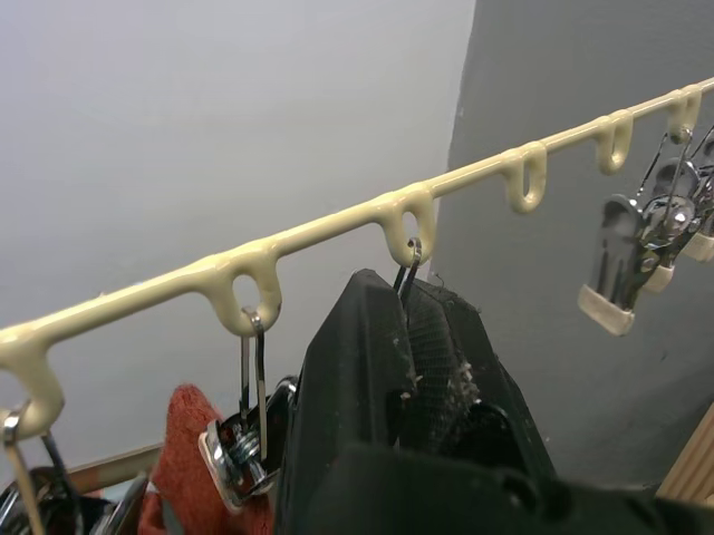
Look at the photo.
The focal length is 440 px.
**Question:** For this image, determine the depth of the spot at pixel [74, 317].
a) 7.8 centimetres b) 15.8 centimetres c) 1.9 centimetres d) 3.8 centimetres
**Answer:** a

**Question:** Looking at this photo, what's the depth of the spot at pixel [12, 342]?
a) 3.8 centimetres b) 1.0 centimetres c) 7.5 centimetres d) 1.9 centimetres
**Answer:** c

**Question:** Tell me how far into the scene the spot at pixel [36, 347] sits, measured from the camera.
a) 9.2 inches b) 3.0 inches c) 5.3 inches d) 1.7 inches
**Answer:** b

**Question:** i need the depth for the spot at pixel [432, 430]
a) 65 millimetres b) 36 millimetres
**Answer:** a

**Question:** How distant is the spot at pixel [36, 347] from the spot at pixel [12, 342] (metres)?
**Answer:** 0.004 metres.

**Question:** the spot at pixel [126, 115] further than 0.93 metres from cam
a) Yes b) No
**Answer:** b

